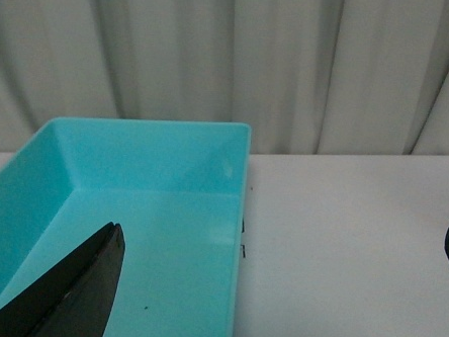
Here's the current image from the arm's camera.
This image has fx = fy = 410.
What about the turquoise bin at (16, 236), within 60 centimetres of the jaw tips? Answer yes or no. yes
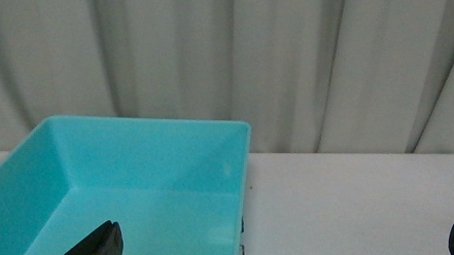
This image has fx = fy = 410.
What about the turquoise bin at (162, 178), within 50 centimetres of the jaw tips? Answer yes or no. yes
